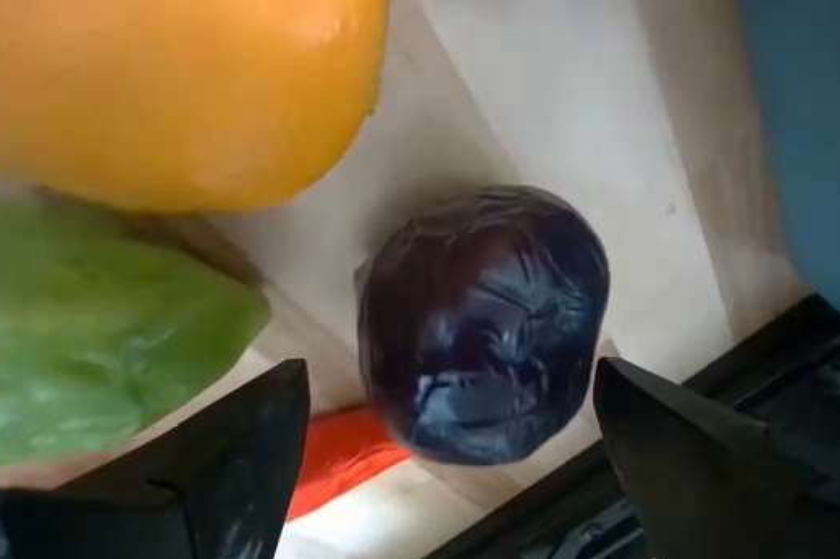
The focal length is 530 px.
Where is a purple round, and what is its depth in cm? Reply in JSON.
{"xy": [482, 325], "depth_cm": 10.6}
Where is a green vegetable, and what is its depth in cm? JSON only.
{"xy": [44, 341], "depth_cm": 8.9}
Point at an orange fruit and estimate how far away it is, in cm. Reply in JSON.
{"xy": [141, 81], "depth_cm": 5.8}
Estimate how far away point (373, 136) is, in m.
0.12
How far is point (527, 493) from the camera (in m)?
0.24
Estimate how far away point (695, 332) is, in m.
0.21
